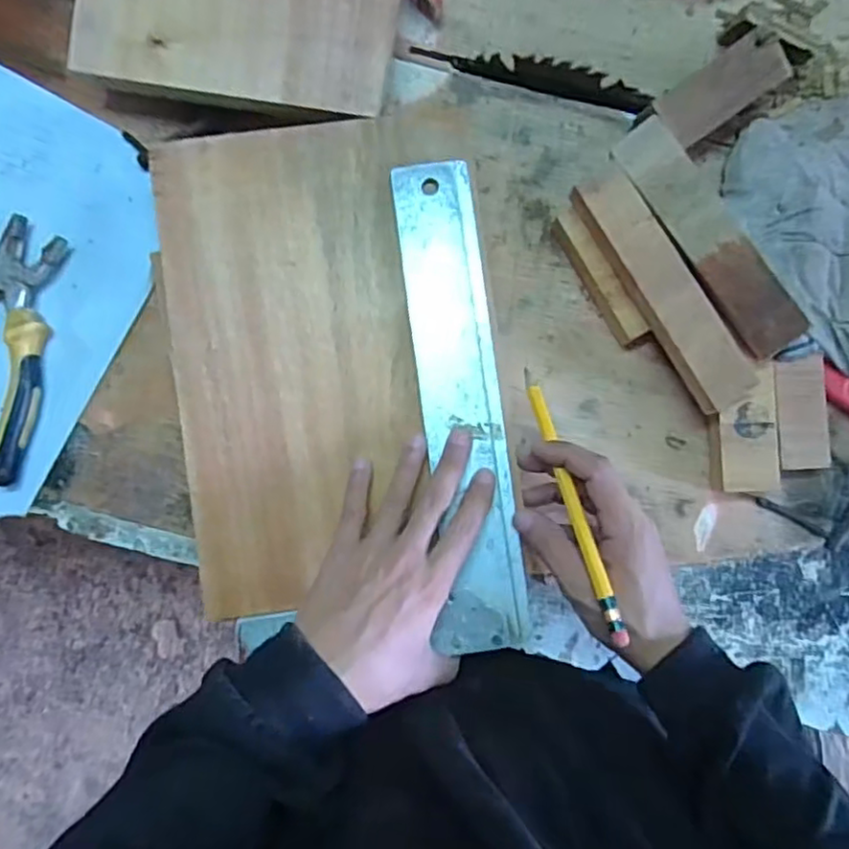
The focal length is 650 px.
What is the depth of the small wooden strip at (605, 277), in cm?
45.5
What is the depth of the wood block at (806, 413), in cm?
45.3
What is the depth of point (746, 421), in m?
0.440
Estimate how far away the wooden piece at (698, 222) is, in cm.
42.7
